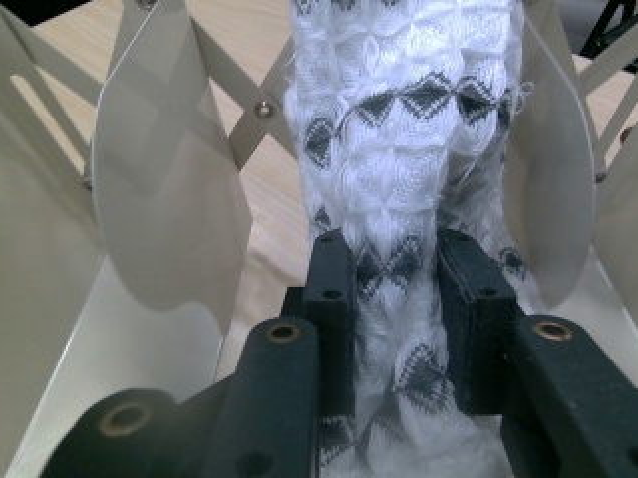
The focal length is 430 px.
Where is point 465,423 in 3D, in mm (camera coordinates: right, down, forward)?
(28, 36, 82)

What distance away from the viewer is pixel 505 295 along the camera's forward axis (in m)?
0.07

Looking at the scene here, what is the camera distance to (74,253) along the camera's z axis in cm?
24.9

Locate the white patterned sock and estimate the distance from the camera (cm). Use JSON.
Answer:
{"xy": [409, 130], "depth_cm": 8.8}

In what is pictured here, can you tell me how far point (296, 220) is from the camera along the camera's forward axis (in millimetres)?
283

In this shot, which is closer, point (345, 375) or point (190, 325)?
point (345, 375)

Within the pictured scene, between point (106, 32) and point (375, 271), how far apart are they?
46.4 cm

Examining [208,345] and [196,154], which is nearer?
[196,154]

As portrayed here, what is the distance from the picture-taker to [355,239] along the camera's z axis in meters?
0.09

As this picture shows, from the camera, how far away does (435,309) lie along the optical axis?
3.41 inches

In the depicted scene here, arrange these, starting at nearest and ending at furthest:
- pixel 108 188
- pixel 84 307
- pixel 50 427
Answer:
1. pixel 108 188
2. pixel 50 427
3. pixel 84 307

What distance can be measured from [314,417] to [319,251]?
41mm

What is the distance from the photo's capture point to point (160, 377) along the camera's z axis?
229 mm

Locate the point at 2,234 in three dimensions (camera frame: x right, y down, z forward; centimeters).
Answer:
(-14.1, -0.2, 20.4)

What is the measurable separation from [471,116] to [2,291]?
0.702 ft

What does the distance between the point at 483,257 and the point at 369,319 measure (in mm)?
26

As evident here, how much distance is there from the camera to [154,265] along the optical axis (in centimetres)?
16.1

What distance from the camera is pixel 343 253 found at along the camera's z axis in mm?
89
